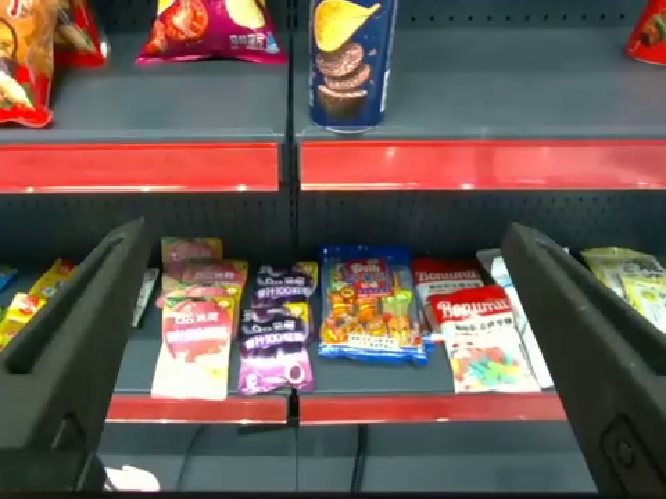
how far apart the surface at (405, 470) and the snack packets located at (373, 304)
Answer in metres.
0.452 m

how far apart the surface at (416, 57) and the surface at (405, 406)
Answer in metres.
0.467 m

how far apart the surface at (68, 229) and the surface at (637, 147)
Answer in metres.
0.813 m

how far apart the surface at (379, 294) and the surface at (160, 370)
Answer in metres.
0.364 m

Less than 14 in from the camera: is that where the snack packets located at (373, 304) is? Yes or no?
no

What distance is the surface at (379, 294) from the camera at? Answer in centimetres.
75.0 cm

